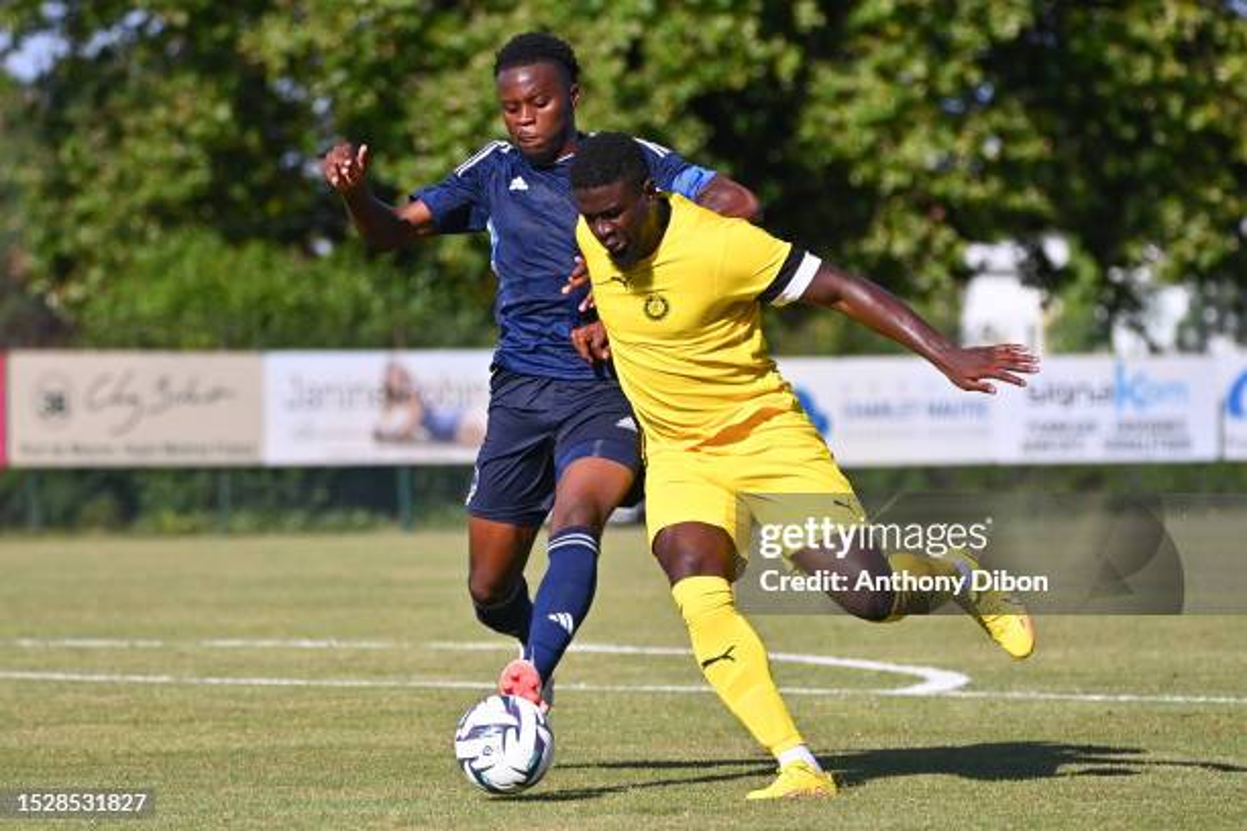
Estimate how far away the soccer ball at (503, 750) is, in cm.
1519.5
